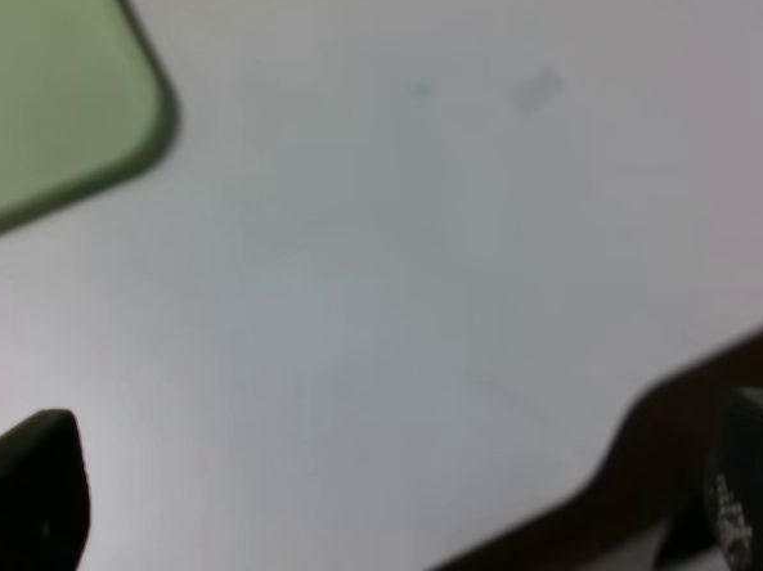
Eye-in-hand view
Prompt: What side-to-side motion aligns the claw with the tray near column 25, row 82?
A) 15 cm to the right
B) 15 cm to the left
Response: B

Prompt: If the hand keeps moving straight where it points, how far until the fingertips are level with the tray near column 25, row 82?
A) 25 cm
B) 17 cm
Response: A

